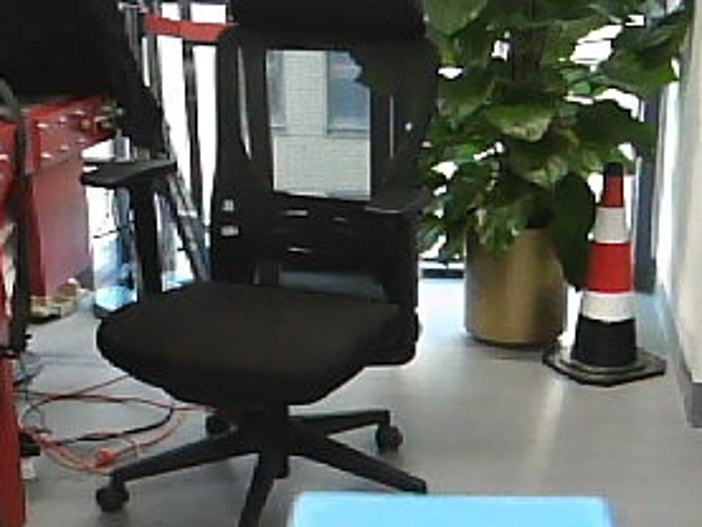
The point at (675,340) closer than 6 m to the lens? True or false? True.
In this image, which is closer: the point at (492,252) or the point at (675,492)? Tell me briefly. The point at (675,492) sits closer.
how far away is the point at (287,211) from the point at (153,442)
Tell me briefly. Around 0.59 m, point to point.
